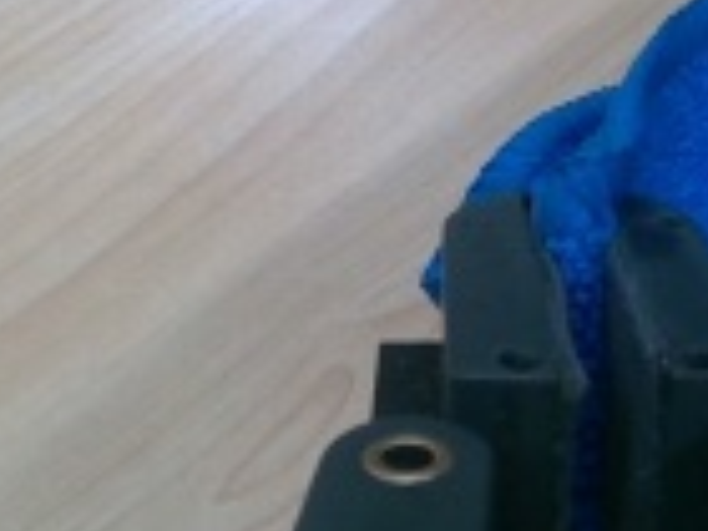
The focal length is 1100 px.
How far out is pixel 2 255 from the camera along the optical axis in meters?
0.25

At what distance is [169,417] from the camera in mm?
224

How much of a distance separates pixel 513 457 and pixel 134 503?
0.496 ft

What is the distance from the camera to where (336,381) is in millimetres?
224

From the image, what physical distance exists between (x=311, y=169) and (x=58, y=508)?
9.3 centimetres

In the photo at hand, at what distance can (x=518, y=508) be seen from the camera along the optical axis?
0.253 ft

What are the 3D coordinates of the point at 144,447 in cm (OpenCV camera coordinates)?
(-4.1, 3.5, 22.0)

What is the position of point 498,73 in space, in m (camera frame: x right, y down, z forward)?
(0.036, -0.048, 0.269)

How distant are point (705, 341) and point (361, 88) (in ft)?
0.66

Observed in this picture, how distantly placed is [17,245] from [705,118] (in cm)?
18.0

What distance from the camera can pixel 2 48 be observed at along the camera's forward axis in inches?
11.35

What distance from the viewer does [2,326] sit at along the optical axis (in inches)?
9.44

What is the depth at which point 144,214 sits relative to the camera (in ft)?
0.83

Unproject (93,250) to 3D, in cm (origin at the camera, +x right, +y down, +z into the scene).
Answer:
(-5.7, -0.4, 24.9)

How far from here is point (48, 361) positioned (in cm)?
23.4

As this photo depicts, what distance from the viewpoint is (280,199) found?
25.3cm
